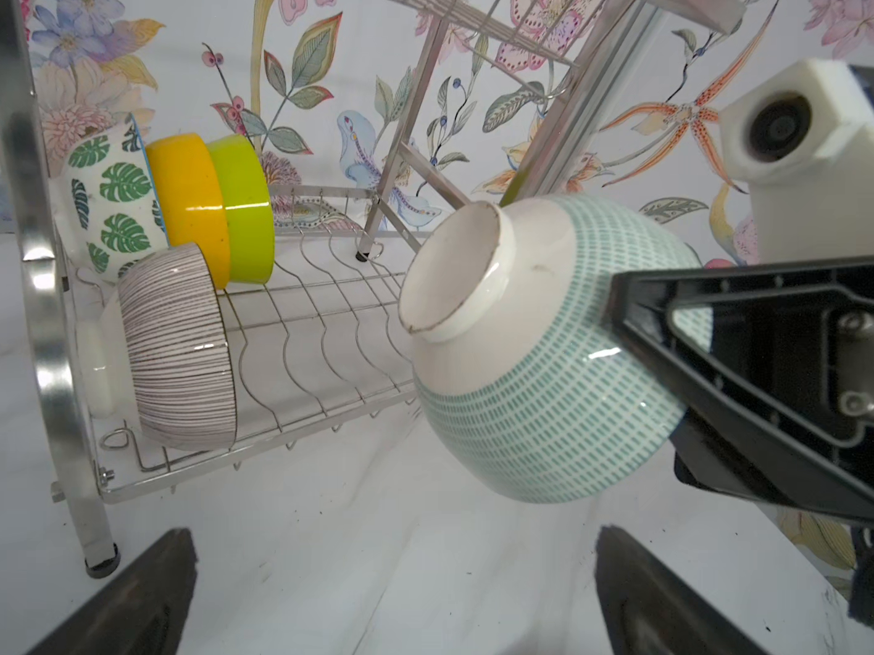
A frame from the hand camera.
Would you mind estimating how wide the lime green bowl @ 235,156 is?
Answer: around 3.1 centimetres
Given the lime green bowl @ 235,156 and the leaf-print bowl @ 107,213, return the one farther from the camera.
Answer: the lime green bowl
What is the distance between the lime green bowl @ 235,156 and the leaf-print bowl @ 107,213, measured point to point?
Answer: around 9.0 centimetres
